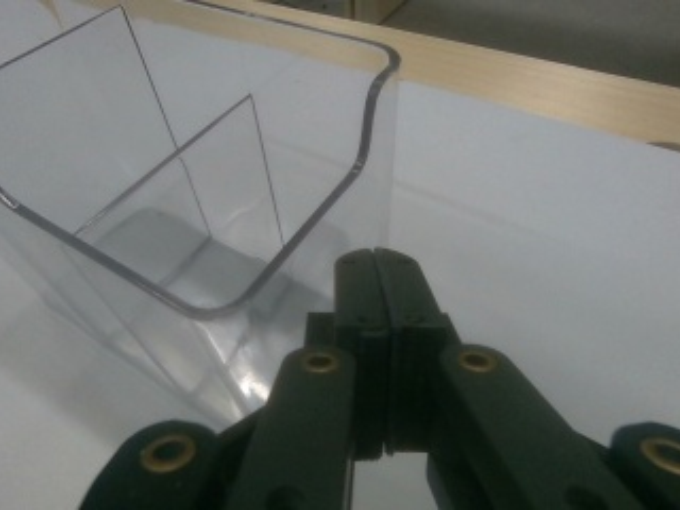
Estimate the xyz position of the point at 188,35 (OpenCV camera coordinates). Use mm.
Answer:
(-40, -57, 119)

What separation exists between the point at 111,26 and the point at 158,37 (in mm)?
17

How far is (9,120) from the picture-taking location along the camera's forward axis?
0.139m

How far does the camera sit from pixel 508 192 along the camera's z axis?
0.208 m

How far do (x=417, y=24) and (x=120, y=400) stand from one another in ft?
6.135

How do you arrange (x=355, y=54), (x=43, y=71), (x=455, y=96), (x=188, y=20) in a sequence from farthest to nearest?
(x=455, y=96), (x=43, y=71), (x=188, y=20), (x=355, y=54)

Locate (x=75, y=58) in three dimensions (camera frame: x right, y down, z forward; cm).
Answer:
(-8.0, -6.0, 13.7)

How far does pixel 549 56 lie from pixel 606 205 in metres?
1.632

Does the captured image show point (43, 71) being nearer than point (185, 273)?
Yes

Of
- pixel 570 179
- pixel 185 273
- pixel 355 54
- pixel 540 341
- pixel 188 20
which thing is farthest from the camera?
pixel 570 179

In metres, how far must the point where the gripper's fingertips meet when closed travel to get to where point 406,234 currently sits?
0.086

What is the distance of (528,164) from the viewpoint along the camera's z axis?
21.9 centimetres

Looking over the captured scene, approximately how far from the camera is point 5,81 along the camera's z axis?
13.6 cm

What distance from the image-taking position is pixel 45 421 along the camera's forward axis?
0.488ft

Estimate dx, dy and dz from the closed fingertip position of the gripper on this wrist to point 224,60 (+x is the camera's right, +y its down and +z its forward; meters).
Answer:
(-0.037, -0.059, 0.007)

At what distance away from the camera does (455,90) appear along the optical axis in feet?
0.980

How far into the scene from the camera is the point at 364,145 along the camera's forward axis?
88mm

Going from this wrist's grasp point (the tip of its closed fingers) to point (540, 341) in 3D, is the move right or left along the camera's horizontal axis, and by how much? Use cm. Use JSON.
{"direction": "right", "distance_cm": 6.3}

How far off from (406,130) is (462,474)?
20.0cm

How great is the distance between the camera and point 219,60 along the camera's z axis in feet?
0.393

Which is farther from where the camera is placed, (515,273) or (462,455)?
(515,273)

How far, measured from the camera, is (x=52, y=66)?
13.8cm

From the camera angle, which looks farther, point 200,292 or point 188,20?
point 200,292

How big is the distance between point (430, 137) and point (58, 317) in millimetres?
186

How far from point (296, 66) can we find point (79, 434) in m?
0.131

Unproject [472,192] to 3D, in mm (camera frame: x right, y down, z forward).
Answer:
(60, -28, 209)

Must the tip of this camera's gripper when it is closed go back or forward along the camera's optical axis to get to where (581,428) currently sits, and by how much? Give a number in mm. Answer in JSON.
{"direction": "forward", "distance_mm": 30}
